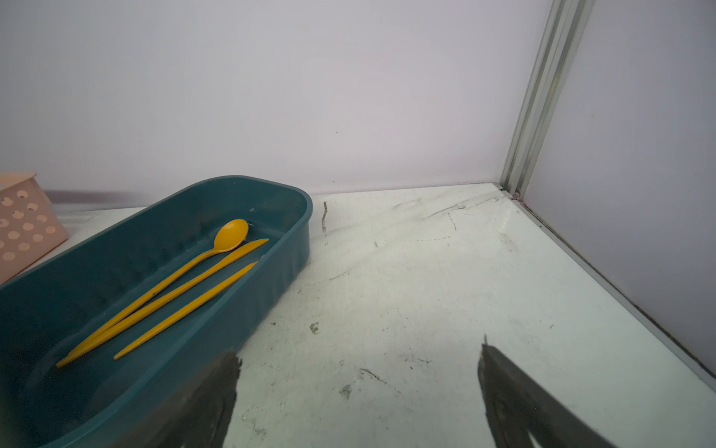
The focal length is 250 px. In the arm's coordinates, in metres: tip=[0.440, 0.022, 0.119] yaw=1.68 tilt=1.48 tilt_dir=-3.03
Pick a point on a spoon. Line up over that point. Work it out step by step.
Spoon: at (232, 234)
Spot straight below the gripper: below the picture
Error right in the picture ≈ -0.141 m
Error up in the picture ≈ 0.191 m
Picture right, in the arm's axes = (cos(yaw), sin(yaw)) = (cos(1.68), sin(1.68)) = (-0.109, 0.994)
Picture up, in the arm's axes = (-sin(yaw), cos(yaw)) = (-0.994, -0.109)
Move = error right · picture right + error up · picture up = -0.141 · (-0.109, 0.994) + 0.191 · (-0.994, -0.109) = (-0.174, -0.161) m
Target = tip + move = (0.440, 0.022) + (-0.174, -0.161) = (0.266, -0.139) m
Distance to move = √((-0.174)² + (-0.161)²) = 0.237 m
Lined up to begin with (within 0.02 m)? 0.237 ≥ 0.02, so no
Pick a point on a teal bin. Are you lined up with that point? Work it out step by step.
Teal bin: at (78, 405)
Spot straight below the gripper: below the picture
Error right in the picture ≈ -0.197 m
Error up in the picture ≈ 0.034 m
Picture right, in the arm's axes = (cos(yaw), sin(yaw)) = (cos(1.68), sin(1.68)) = (-0.109, 0.994)
Picture up, in the arm's axes = (-sin(yaw), cos(yaw)) = (-0.994, -0.109)
Move = error right · picture right + error up · picture up = -0.197 · (-0.109, 0.994) + 0.034 · (-0.994, -0.109) = (-0.012, -0.200) m
Target = tip + move = (0.440, 0.022) + (-0.012, -0.200) = (0.428, -0.178) m
Distance to move = √((-0.012)² + (-0.200)²) = 0.200 m
Lined up (within 0.02 m)? 0.200 ≥ 0.02, so no
